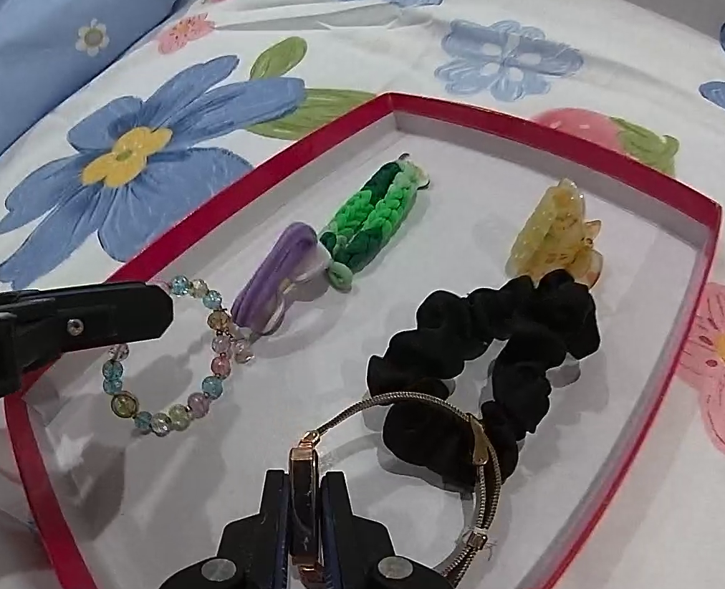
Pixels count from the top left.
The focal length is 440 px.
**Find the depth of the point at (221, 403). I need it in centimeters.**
16.4cm

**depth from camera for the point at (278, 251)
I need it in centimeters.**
18.1cm

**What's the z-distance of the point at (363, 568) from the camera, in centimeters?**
7.6cm

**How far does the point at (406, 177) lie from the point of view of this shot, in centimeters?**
22.3cm

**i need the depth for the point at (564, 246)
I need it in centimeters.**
15.6cm

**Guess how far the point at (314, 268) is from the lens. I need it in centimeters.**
18.6cm

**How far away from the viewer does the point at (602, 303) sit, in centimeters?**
16.5cm

